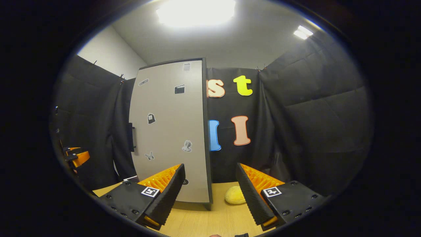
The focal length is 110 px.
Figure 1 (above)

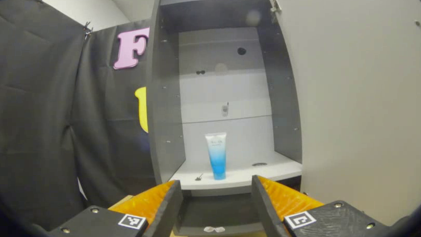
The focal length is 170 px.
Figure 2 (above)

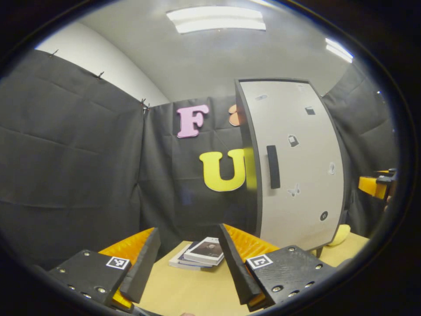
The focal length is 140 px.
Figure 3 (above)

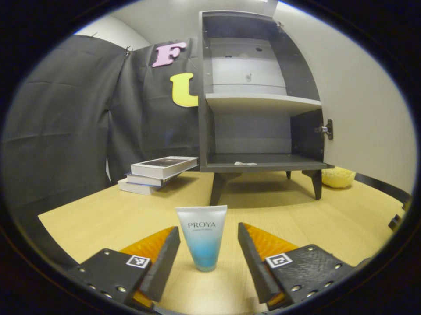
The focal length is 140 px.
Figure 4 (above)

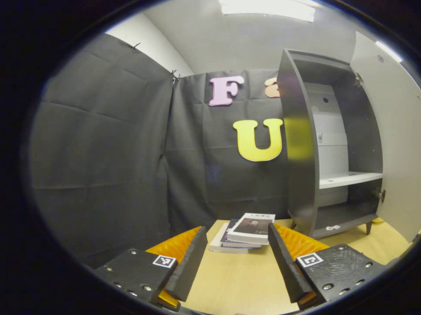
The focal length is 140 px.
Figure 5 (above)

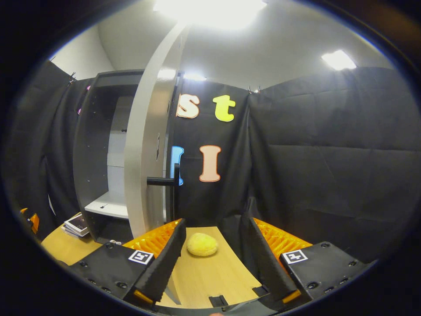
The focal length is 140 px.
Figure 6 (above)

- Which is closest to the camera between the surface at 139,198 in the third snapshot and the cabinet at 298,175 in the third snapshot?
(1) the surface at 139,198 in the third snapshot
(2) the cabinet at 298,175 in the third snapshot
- 2
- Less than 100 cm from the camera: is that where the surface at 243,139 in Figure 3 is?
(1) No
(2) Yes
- 2
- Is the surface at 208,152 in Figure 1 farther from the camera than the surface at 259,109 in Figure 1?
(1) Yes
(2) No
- 2
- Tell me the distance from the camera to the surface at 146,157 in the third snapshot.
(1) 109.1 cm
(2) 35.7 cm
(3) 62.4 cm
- 1
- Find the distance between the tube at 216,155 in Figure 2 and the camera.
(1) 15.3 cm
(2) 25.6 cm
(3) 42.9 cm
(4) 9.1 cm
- 3
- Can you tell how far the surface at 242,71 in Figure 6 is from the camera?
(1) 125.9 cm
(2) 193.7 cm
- 1
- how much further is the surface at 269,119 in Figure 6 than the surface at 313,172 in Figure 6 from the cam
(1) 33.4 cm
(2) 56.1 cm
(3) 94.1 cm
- 1
